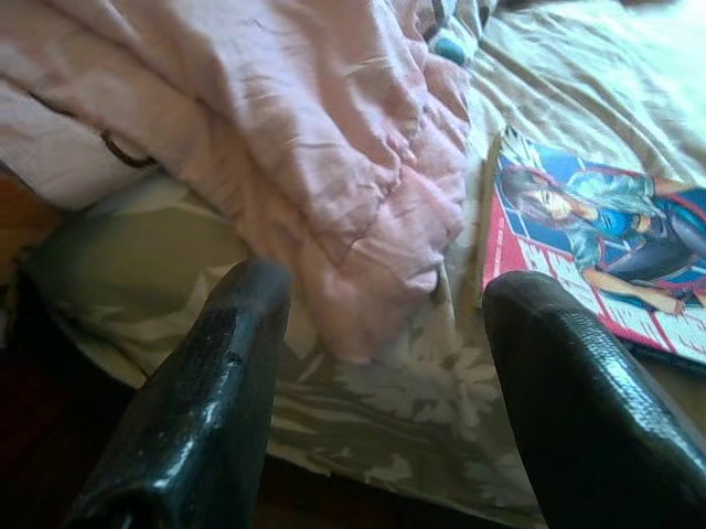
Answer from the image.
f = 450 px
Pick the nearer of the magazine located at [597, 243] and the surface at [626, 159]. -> The magazine located at [597, 243]
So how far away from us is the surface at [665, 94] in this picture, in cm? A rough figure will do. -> 45 cm
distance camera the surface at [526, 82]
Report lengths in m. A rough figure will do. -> 0.41 m
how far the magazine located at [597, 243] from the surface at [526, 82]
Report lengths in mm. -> 198 mm
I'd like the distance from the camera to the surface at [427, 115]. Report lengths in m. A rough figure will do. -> 0.30 m
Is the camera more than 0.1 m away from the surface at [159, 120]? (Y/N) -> Y
